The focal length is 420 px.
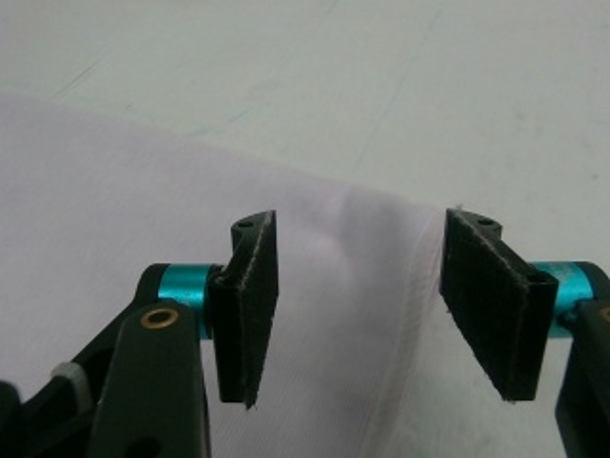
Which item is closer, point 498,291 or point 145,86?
point 498,291

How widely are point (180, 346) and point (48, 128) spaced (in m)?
0.239

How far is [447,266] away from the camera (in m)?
0.098

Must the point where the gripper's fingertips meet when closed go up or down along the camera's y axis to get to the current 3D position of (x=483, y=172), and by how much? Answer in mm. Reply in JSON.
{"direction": "up", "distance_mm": 30}

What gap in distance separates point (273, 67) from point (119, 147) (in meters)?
0.099

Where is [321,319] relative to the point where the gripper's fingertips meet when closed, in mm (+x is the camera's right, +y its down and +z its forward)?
(-7, 26, 34)

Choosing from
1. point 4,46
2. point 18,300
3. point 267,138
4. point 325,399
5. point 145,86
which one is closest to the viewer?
point 325,399

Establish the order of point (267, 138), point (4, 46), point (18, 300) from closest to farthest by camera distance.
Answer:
point (18, 300)
point (267, 138)
point (4, 46)

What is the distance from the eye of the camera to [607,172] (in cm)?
16.4

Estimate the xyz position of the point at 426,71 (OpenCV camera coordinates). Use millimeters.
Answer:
(66, -85, 222)

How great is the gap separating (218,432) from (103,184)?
5.39 inches

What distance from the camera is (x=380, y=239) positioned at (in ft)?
0.532

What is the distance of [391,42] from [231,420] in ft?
0.714

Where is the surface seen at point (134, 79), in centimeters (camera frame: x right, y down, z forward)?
(-10.7, -9.5, 26.4)

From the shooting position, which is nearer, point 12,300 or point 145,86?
point 12,300

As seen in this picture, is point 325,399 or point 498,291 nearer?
point 498,291

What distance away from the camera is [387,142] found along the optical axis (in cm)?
19.4

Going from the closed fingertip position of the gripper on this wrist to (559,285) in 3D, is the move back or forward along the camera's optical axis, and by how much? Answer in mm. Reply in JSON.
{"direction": "back", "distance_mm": 40}

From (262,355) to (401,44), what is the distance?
0.215 metres

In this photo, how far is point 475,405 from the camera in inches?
4.80

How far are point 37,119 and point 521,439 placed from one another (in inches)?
11.46

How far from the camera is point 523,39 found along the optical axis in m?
0.227

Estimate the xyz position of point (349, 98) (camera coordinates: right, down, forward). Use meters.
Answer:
(0.024, -0.069, 0.218)

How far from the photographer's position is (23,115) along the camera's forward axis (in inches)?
10.19

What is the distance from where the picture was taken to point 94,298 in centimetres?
16.7

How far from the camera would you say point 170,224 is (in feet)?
0.605

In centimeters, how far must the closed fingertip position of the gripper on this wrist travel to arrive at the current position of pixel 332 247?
5.2
